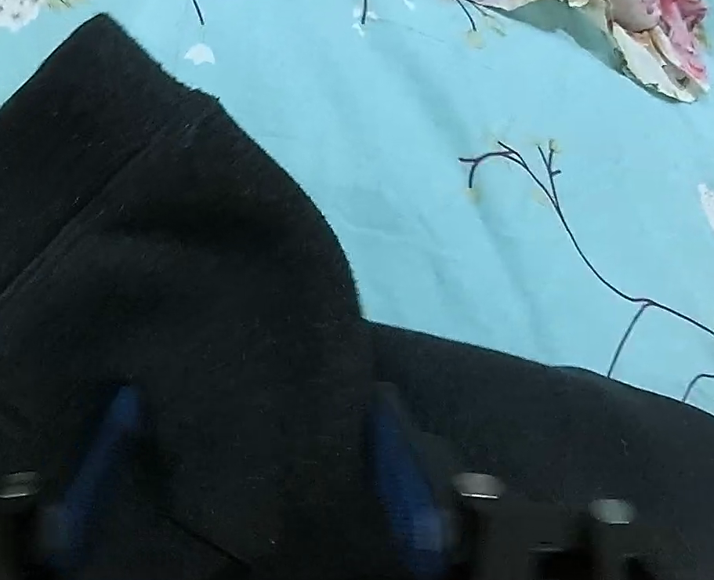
Distance of the black pants seen at (140, 288) from camera < 17 centimeters?
Yes.

Depth reading at the point at (495, 96)? Reply in plain English.
From where the picture was taken, the point at (495, 96) is about 21.1 centimeters away.

distance the point at (495, 96) and the bed seen at (415, 146)
Reply in plain English.
Straight-line distance, the point at (495, 96) to the bed seen at (415, 146): 5.5 centimeters.

How far do you reckon the point at (528, 1) is from the black pants seen at (140, 288)? Reply in plain English.
The black pants seen at (140, 288) lie at a distance from the point at (528, 1) of about 24.9 centimeters.

how far away is the bed seen at (415, 146) from the camera in this shot
Reply in plain English.
The bed seen at (415, 146) appears at a camera distance of 19.5 centimeters.

Depth to the point at (528, 1), please. Reply in plain English.
The camera depth at the point at (528, 1) is 22.4 centimeters.

